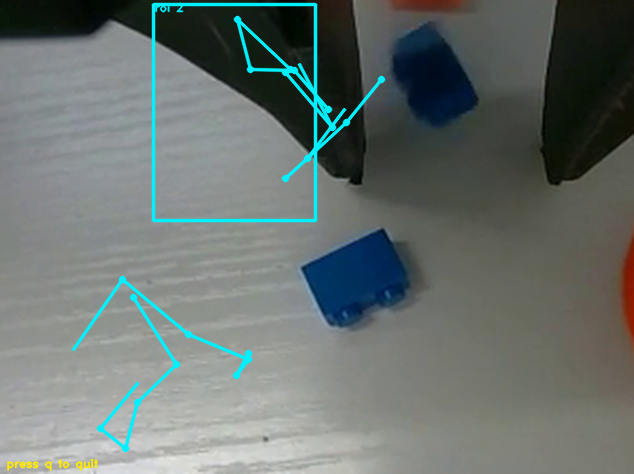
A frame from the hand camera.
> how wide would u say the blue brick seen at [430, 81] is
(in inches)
0.5 inches
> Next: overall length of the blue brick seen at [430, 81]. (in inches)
0.7 inches
